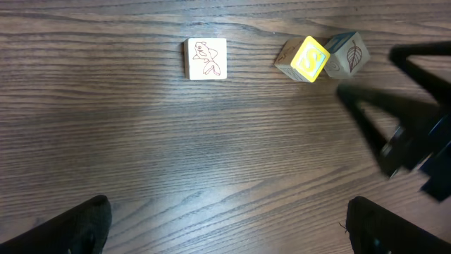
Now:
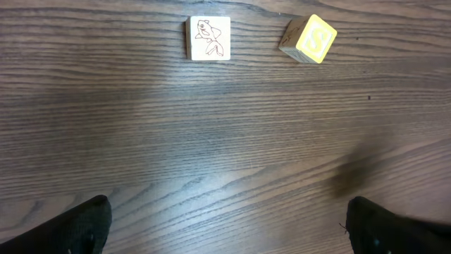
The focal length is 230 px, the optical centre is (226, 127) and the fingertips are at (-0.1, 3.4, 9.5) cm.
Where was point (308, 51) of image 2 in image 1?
[302, 70]
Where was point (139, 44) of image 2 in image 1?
[140, 64]
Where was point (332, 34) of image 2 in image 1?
[326, 56]
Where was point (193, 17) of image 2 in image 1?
[191, 39]
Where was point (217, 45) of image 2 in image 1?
[214, 65]
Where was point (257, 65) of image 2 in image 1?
[253, 81]
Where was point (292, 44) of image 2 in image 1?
[287, 62]
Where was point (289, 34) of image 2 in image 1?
[285, 52]
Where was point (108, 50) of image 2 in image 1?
[110, 70]
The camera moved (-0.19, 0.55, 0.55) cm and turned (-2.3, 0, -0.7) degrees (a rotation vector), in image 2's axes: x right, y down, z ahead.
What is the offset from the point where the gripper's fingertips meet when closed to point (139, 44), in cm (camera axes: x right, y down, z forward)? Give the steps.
Same point in image 1: (140, 64)
Lens distortion: small
Corrected for the turn = (140, 64) rotated by (2.3, 0, 0.7) degrees = (140, 53)
Shift in y = 53 - 44 = 9 px, too small to triangulate
Depth by eye: about 18.0 cm
Right of the camera = (x - centre x) * depth / focal length = (139 - 226) * 18.0 / 230 = -6.8 cm
Down from the camera = (y - centre y) * depth / focal length = (44 - 127) * 18.0 / 230 = -6.5 cm
Offset = (right, down, depth) - fingertips = (-6.8, -6.5, 18.0) - (-0.1, 3.4, 9.5) = (-6.7, -9.9, 8.5) cm
If I closed now, would that point be between the fingertips? no
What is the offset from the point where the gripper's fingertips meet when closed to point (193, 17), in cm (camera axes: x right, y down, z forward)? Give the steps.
Same point in image 1: (191, 39)
Lens distortion: small
Corrected for the turn = (191, 39) rotated by (2.3, 0, 0.7) degrees = (192, 28)
Shift in y = 28 - 17 = 11 px
Pixels from centre = 28 - 127 = -99 px
Depth = (focal length * move down - pixels from centre * move ahead) / shift = (230 * 0.55 - (-99) * 0.55) / 11 = (126.5 - (-54.45)) / 11 = 180.95 / 11 = 16.4 cm
Right of the camera = (x - centre x) * depth / focal length = (193 - 226) * 16.4 / 230 = -2.4 cm
Down from the camera = (y - centre y) * depth / focal length = (17 - 127) * 16.4 / 230 = -7.8 cm
Offset = (right, down, depth) - fingertips = (-2.4, -7.8, 16.4) - (-0.1, 3.4, 9.5) = (-2.3, -11.2, 6.9) cm
If I closed now, would that point be between the fingertips? no
